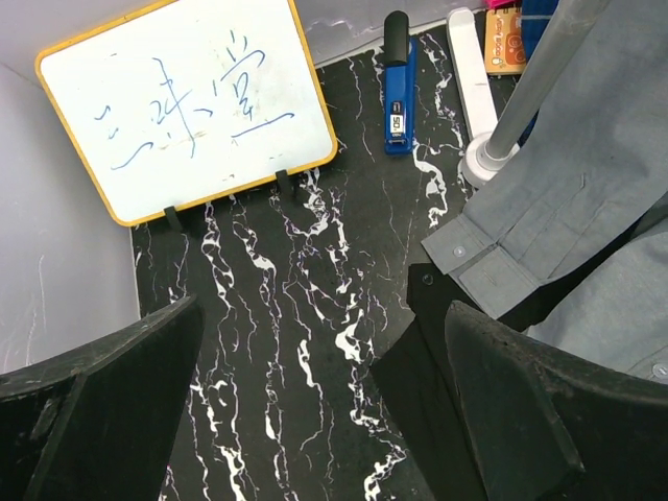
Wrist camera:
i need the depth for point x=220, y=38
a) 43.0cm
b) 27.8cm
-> a) 43.0cm
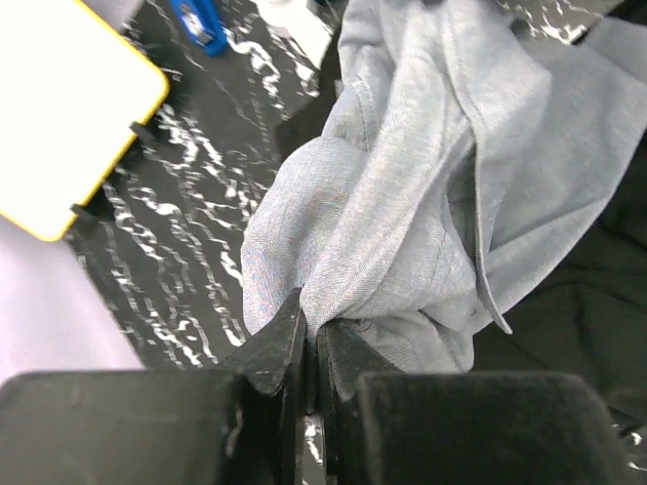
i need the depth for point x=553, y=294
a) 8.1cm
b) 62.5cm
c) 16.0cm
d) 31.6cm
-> d) 31.6cm
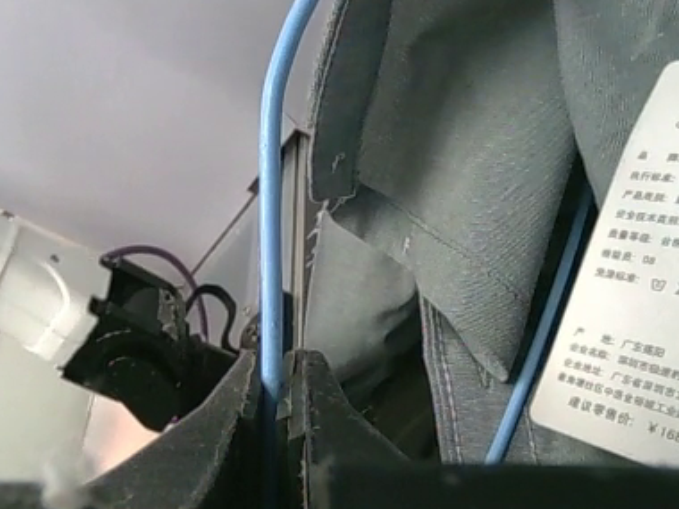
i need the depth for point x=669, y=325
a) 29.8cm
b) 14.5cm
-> b) 14.5cm
